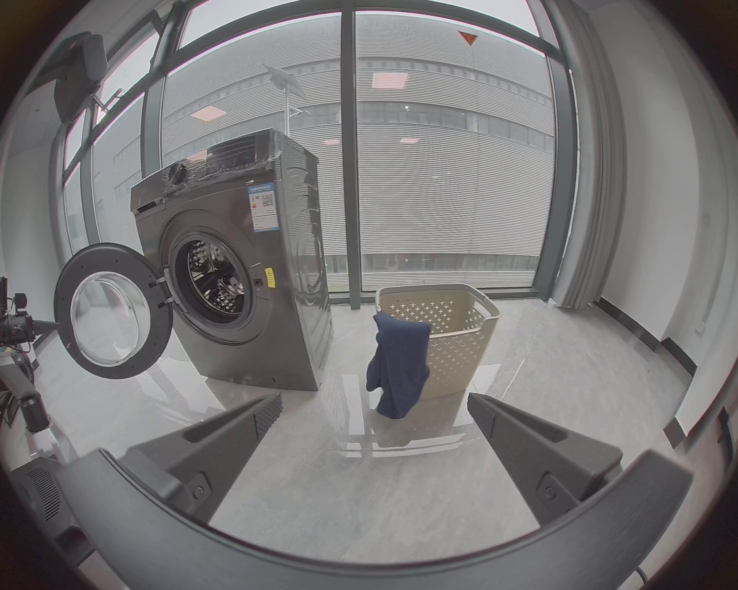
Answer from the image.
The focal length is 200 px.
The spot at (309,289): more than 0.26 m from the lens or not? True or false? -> True
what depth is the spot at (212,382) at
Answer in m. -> Looks like 0.702 m.
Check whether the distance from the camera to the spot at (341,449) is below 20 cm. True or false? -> False
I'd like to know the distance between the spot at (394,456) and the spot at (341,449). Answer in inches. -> It's about 6.3 in.
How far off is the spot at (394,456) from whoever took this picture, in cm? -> I'd say 49.2 cm.
